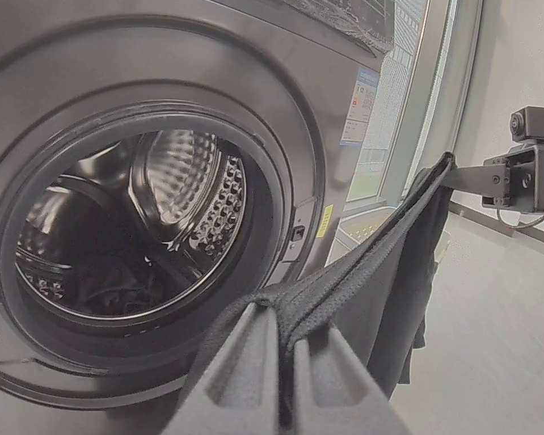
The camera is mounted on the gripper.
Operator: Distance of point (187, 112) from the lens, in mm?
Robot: roughly 231 mm
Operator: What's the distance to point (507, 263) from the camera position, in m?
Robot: roughly 1.560 m
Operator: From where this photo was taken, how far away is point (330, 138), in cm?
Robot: roughly 37.0 cm
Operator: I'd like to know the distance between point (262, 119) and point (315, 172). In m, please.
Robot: roughly 0.124 m
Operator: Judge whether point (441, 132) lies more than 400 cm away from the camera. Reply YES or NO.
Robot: NO
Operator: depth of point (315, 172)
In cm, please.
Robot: roughly 39.1 cm
